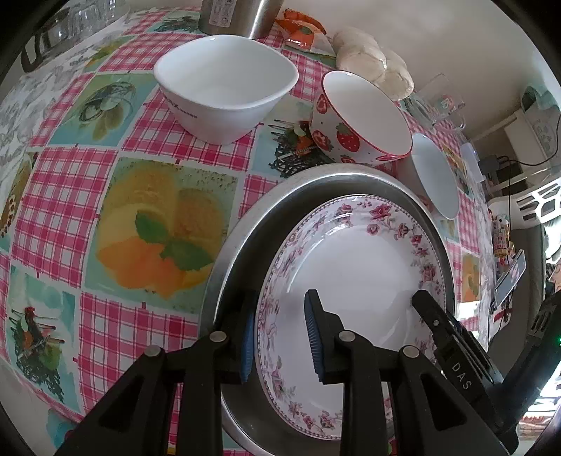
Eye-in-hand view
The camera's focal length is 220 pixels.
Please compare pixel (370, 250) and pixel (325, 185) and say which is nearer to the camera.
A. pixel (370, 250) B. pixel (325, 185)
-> B
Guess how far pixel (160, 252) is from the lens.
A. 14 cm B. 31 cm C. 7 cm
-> A
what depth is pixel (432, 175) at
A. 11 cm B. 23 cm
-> B
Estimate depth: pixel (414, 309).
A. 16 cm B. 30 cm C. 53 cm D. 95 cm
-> A
